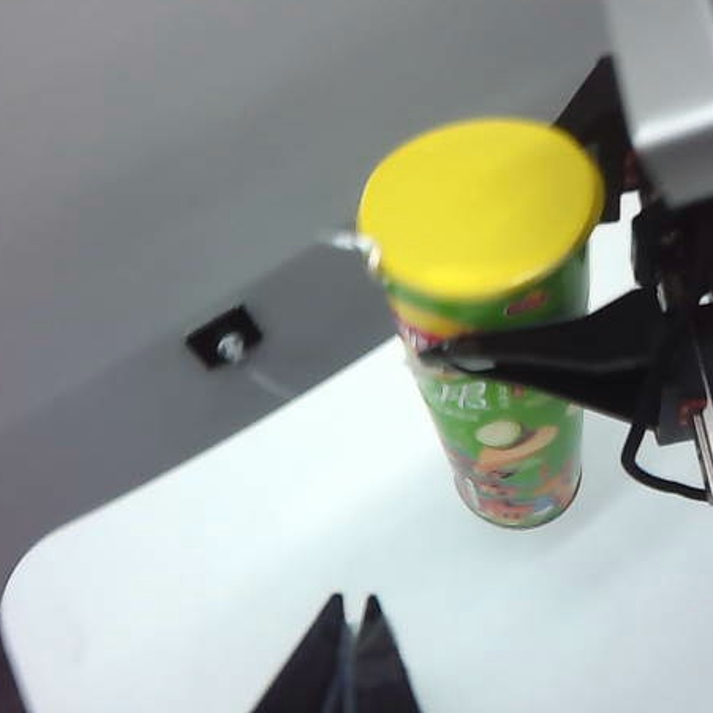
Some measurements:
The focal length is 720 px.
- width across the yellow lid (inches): 2.8
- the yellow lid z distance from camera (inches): 8.5
